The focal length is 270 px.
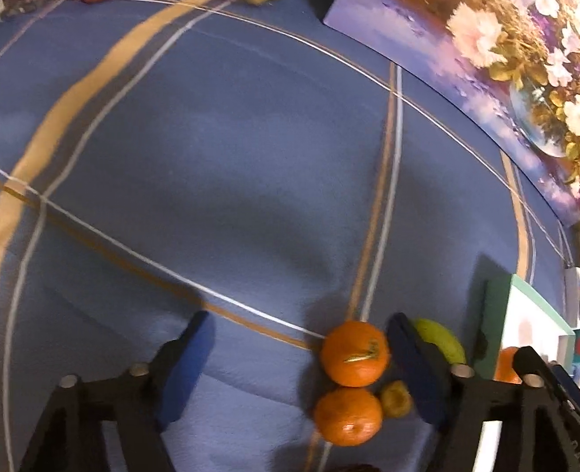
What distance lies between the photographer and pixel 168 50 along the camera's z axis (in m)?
0.156

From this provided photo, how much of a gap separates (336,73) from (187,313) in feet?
0.690

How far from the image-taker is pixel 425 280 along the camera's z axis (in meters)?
0.171

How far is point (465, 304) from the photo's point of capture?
0.590ft

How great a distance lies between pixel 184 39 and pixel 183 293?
19.0 centimetres

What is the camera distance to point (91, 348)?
10.0 cm

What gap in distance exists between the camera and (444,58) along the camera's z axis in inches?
8.58

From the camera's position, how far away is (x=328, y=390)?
0.434 ft

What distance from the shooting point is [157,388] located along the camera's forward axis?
62mm

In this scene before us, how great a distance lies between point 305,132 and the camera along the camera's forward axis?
0.170 m

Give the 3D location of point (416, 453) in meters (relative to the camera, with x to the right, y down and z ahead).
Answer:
(0.091, 0.159, 0.135)

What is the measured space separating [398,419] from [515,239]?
22.8 centimetres

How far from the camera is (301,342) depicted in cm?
13.6

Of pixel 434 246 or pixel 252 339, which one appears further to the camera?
pixel 434 246

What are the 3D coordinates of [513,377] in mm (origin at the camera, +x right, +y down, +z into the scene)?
(187, 119, 147)

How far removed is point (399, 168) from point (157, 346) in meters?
0.195

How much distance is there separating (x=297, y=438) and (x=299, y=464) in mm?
20

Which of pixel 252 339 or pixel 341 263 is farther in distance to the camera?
pixel 341 263

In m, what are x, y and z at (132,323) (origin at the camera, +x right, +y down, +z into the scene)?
(-0.076, 0.042, 0.111)

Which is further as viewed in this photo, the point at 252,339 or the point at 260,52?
the point at 260,52

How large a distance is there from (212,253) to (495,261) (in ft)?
0.801
